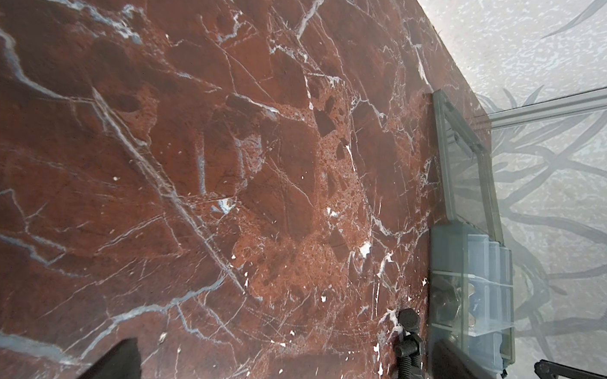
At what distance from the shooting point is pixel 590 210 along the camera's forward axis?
0.66 metres

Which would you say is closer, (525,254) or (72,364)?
(72,364)

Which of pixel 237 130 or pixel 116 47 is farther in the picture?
pixel 237 130

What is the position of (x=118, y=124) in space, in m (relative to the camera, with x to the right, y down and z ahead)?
(-0.096, -0.031, 0.146)

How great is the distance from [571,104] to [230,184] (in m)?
0.86

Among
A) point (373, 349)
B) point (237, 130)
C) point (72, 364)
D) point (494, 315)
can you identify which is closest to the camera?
point (72, 364)

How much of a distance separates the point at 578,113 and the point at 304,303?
0.83 meters

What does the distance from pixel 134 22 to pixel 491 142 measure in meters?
0.86

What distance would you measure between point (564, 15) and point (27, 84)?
28.40 inches

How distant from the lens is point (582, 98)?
0.69 m

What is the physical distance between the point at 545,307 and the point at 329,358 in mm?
674

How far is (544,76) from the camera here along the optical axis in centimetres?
65.4

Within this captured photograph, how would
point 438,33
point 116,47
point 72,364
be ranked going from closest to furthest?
point 72,364 < point 116,47 < point 438,33

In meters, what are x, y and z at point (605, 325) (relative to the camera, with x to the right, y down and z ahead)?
(0.608, 0.256, 0.611)

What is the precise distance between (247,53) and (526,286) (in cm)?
80.3

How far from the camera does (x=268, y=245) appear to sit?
0.700 feet

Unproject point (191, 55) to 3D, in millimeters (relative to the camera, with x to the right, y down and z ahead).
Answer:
(-71, -78, 179)

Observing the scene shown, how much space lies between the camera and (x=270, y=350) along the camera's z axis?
207mm

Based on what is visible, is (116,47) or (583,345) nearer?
(116,47)

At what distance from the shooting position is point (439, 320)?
0.40 metres

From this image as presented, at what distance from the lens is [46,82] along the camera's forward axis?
0.13 m

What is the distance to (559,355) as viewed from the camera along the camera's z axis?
64.3 centimetres

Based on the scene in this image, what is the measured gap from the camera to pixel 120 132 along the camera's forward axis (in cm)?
14.7
